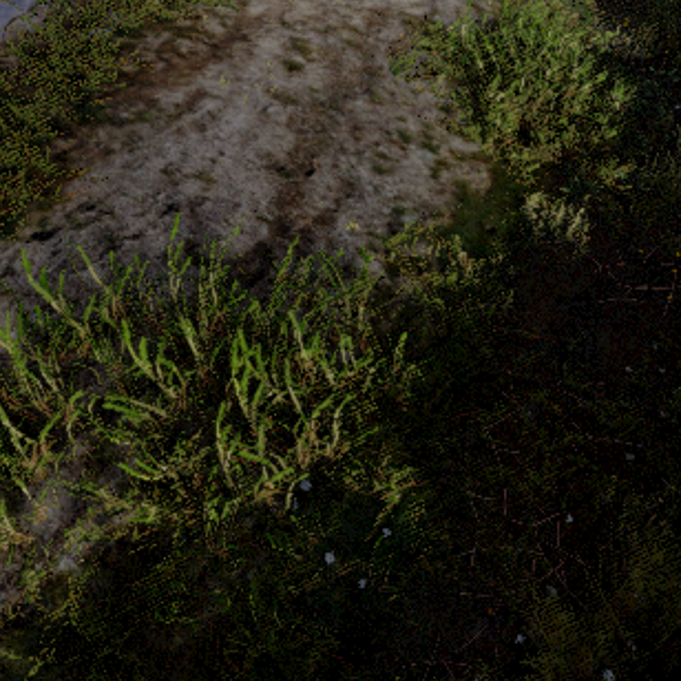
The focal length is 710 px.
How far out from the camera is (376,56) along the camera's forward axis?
4820 millimetres

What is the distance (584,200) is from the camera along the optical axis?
4238 mm

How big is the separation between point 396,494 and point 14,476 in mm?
1389

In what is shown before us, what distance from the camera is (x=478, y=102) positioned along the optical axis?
454cm

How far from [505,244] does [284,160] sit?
1376 millimetres

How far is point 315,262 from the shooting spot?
363cm

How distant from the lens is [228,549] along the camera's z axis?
2.87 metres

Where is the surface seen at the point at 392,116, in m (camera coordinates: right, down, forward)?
(0.34, -1.46, 4.39)

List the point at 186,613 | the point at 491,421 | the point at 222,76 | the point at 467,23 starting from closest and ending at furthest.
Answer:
the point at 186,613 < the point at 491,421 < the point at 222,76 < the point at 467,23

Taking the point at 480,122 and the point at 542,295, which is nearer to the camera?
the point at 542,295

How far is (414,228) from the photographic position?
3.83 m

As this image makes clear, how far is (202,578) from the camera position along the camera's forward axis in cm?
281

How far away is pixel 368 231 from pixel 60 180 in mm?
1688

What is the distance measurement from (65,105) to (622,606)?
13.1 feet

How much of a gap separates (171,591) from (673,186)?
11.8ft

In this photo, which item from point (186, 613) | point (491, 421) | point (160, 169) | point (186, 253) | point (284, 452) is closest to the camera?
point (186, 613)

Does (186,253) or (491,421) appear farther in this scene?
(186,253)

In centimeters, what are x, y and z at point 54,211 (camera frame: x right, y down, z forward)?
(-146, -70, 381)

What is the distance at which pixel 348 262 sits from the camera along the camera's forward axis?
3.67 meters

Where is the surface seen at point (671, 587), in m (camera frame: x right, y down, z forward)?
(1.24, 0.89, 2.72)

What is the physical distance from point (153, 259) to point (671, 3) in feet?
16.8

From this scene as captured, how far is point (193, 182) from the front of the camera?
3.96m
